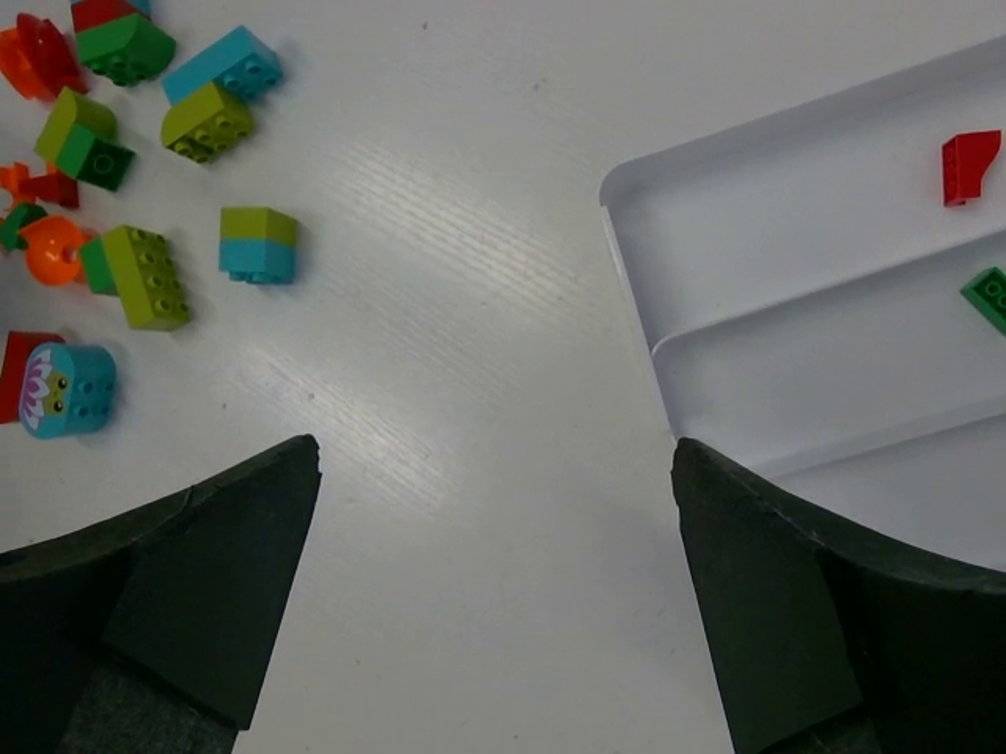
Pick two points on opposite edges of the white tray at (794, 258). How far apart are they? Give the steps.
Physical size ~ 16.6 cm
Edges: (634, 301), (967, 301)
Apparent size = 967 - 634 = 333 px
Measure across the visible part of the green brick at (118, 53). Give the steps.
Physical size ~ 5.5 cm
Edges: (85, 65), (170, 37)
Apparent size = sqrt((170 - 85)**2 + (65 - 37)**2) = 89 px
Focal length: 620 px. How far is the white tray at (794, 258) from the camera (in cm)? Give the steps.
Distance = focal length * physical size / apparent size = 620 * 16.6 / 333 = 30.9 cm
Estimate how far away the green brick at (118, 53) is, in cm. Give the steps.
Distance = focal length * physical size / apparent size = 620 * 5.5 / 89 = 38.3 cm
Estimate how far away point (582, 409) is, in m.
0.352
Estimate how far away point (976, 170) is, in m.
0.297
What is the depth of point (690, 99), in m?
0.338
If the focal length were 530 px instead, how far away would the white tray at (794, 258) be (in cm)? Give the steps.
Distance = focal length * physical size / apparent size = 530 * 16.6 / 333 = 26.4 cm
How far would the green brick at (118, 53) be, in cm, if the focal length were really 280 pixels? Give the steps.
Distance = focal length * physical size / apparent size = 280 * 5.5 / 89 = 17.3 cm
